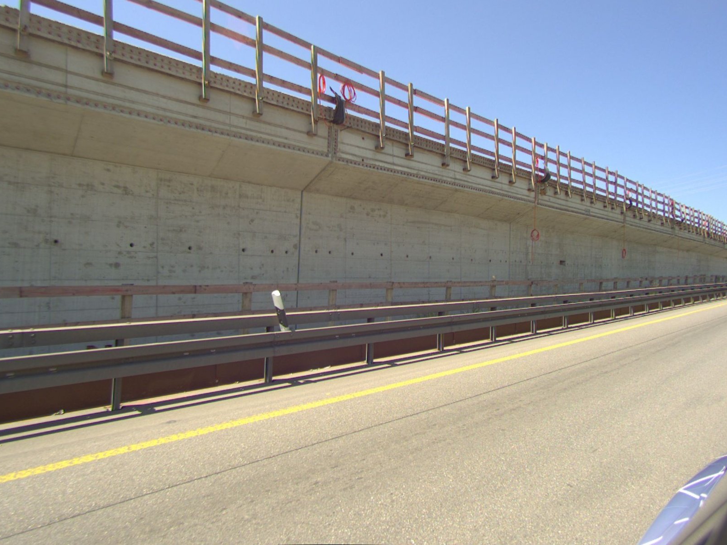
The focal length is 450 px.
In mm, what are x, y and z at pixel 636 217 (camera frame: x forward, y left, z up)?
(25084, -14465, 2828)

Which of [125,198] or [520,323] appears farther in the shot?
[520,323]

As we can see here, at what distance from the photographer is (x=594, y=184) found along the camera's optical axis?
67.7 ft

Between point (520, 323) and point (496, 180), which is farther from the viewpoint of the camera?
point (496, 180)

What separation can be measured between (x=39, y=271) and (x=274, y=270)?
4.57 metres

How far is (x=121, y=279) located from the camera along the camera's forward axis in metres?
7.93

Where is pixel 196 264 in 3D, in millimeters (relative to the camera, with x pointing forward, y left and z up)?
(8929, 3378, 155)

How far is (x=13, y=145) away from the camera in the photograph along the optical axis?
6.74m

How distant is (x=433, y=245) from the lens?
565 inches

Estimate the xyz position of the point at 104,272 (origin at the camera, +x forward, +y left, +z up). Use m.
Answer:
(7.75, 4.62, 0.00)

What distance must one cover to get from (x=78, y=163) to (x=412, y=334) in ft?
21.0

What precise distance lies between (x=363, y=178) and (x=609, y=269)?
753 inches

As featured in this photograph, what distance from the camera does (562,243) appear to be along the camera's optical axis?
68.9ft

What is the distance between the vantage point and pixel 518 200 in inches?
636

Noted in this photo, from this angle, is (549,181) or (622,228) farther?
(622,228)

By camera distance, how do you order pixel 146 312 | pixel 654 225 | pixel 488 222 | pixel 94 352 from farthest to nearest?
pixel 654 225 → pixel 488 222 → pixel 146 312 → pixel 94 352

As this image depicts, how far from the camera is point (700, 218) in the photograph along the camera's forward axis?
35.0 m

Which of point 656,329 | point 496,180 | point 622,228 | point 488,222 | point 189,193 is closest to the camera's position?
point 189,193

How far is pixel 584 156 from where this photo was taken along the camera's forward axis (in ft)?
65.0

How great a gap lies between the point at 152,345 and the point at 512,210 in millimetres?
13115

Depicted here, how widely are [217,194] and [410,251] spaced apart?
247 inches

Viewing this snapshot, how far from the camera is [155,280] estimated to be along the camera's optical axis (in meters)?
8.38

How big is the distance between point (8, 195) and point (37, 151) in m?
0.82
